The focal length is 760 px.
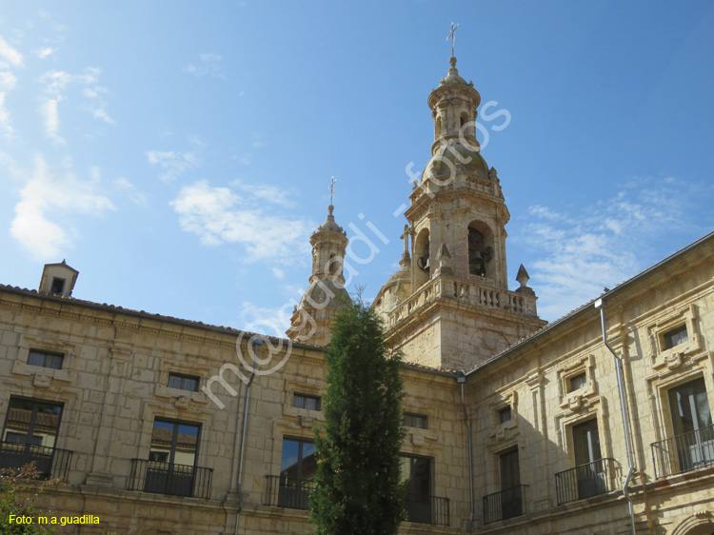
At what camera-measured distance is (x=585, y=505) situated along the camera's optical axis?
1620cm

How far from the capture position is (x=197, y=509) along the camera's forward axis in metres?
17.6

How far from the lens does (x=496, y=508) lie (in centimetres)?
1952

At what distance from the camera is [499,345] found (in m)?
25.5

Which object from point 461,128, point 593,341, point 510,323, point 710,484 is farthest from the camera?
point 461,128

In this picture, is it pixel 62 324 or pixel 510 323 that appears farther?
pixel 510 323

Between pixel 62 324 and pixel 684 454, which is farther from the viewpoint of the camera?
pixel 62 324

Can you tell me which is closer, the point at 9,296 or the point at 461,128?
the point at 9,296

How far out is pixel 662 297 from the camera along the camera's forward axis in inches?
618

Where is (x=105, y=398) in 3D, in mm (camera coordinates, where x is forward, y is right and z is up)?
(17906, -5901, -3068)

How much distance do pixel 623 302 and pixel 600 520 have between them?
4.59 meters

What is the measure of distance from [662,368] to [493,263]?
41.9 ft

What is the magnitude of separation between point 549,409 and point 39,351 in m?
12.1

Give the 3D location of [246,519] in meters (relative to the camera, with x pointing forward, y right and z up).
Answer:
(17.92, -2.60, -5.91)

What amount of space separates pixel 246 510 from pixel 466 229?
45.0ft

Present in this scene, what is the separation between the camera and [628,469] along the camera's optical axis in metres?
15.4

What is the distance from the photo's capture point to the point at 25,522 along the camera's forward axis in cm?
1294

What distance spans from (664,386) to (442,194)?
14244 mm

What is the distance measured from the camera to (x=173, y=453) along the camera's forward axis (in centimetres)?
1816

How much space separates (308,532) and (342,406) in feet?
16.2

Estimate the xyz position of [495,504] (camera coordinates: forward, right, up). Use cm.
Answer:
(1964, 356, -608)

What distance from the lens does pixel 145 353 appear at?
18.7 meters

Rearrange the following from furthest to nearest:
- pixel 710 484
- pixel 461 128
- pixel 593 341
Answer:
1. pixel 461 128
2. pixel 593 341
3. pixel 710 484
